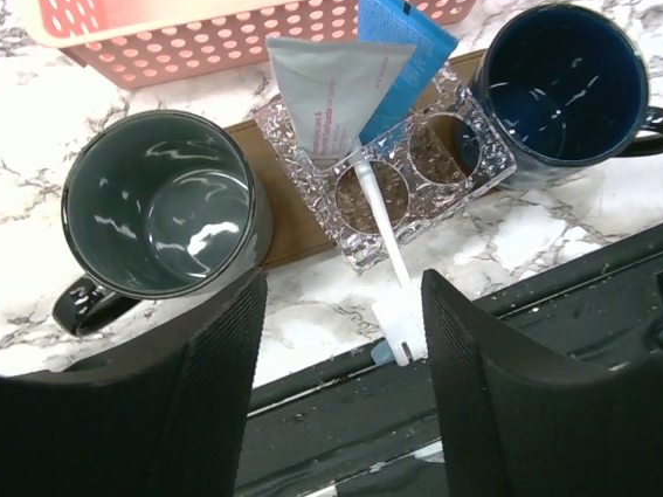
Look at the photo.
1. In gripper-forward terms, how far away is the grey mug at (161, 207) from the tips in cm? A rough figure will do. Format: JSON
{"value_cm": 11}
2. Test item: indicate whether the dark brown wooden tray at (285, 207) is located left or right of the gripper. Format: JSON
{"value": "left"}
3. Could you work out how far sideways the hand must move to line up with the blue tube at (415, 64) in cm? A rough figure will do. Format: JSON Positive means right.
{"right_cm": 3}
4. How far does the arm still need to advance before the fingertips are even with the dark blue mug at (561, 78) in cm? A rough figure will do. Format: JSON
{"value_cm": 17}
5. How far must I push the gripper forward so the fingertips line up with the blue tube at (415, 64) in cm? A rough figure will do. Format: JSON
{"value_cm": 9}
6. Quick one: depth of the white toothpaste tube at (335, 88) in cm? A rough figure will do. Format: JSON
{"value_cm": 17}
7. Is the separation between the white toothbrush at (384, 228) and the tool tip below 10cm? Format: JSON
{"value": true}
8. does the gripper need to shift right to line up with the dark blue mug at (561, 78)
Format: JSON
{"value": true}
